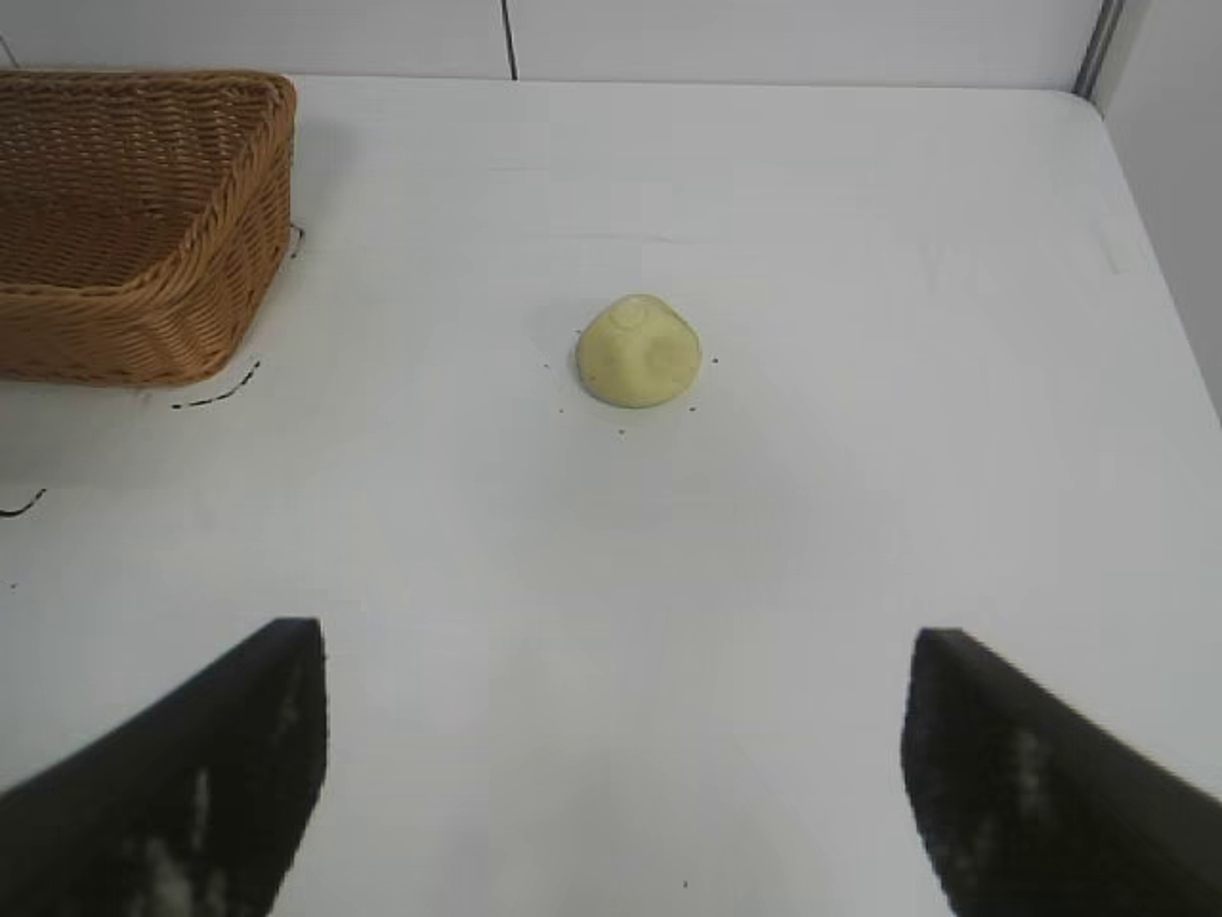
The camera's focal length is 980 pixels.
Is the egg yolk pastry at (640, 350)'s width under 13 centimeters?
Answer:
Yes
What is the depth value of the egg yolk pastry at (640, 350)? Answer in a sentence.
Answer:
The depth of the egg yolk pastry at (640, 350) is 46.8 centimeters.
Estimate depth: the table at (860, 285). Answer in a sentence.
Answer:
From where the picture was taken, the table at (860, 285) is about 54.6 centimeters away.
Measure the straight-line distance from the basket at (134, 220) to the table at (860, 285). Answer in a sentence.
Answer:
The direct distance between the basket at (134, 220) and the table at (860, 285) works out to 42.6 centimeters.
